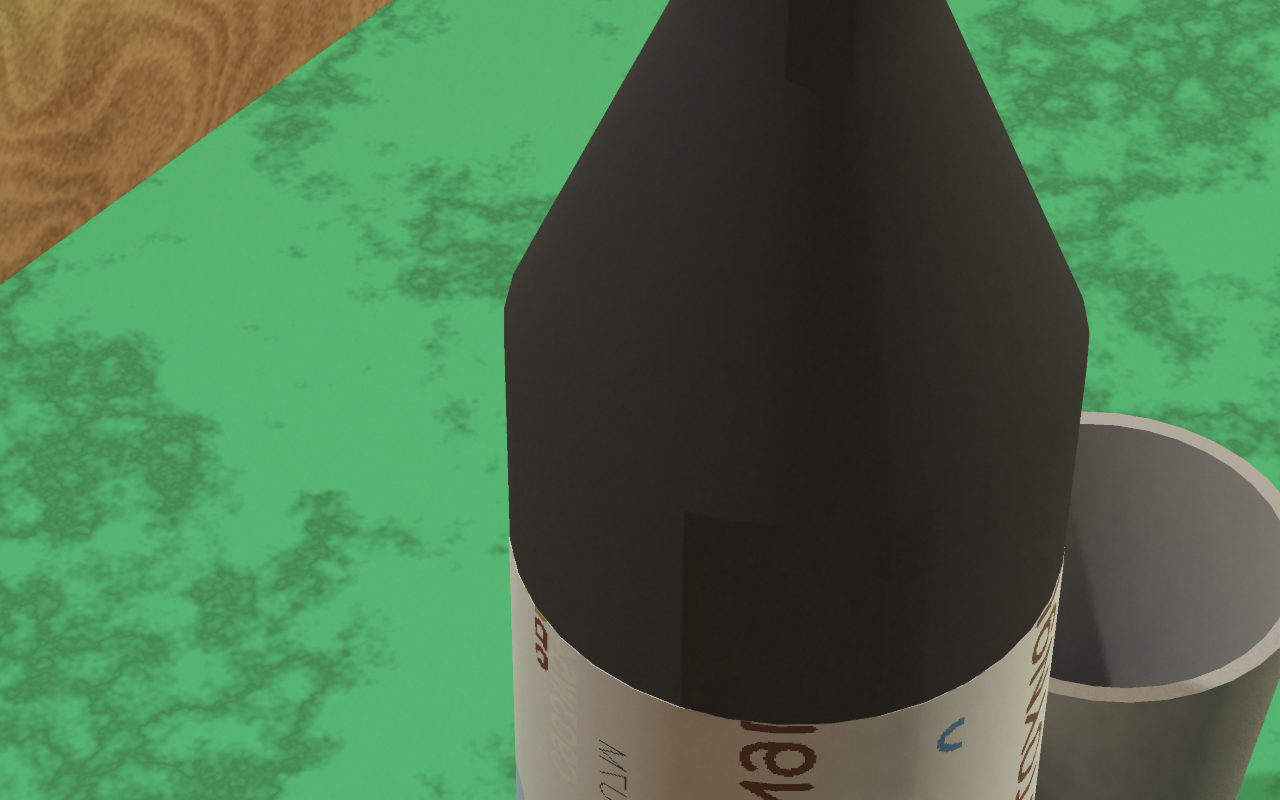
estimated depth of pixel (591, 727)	46.5cm.
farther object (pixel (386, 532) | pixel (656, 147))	Pixel (386, 532).
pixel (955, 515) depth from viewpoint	43.0cm.
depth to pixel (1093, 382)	72.0cm.
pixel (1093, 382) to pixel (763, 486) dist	30.8cm.
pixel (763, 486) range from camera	42.3cm.
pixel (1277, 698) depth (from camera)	65.5cm.
